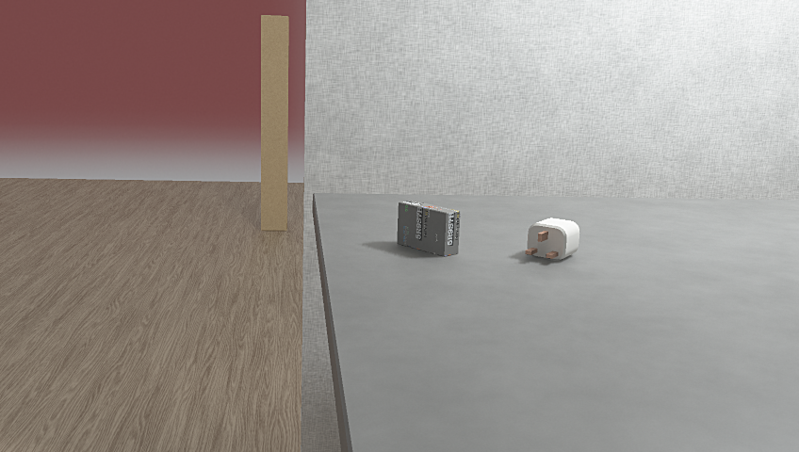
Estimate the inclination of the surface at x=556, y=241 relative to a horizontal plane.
90°

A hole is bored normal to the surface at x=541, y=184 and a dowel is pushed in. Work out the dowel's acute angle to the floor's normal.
90°

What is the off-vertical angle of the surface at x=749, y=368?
90°

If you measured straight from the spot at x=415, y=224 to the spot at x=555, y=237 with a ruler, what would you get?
14.1 cm

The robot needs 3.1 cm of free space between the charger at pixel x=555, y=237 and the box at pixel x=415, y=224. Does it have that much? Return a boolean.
true

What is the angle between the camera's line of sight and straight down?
78°

